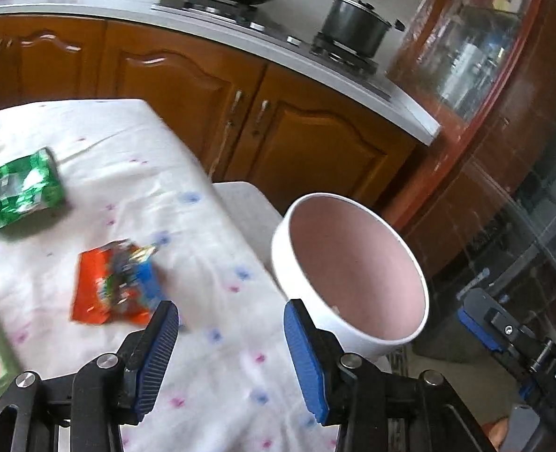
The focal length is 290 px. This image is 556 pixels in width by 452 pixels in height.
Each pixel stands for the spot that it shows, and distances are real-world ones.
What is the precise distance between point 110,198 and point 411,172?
2.707 feet

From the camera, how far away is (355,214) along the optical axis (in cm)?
38.3

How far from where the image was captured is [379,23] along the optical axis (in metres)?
0.700

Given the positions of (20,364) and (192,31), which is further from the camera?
(192,31)

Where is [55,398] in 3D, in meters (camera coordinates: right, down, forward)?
(-0.061, 0.050, 0.053)

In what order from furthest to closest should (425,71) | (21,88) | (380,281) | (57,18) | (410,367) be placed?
1. (410,367)
2. (425,71)
3. (21,88)
4. (57,18)
5. (380,281)

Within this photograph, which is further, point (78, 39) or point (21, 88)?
point (21, 88)

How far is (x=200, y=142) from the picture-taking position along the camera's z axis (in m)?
0.770

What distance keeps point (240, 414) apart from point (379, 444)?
143 millimetres

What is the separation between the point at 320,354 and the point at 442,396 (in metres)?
0.042

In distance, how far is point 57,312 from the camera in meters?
0.148

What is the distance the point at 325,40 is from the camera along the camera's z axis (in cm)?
77.9

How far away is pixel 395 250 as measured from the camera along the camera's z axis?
0.373 metres

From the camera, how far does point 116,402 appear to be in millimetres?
58

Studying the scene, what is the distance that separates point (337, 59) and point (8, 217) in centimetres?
93.7

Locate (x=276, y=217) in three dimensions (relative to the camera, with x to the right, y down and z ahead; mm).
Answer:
(-3, -21, 677)

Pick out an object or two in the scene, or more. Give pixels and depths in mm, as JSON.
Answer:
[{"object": "orange wrapper", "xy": [113, 284], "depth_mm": 153}]

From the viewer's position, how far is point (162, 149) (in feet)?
1.015
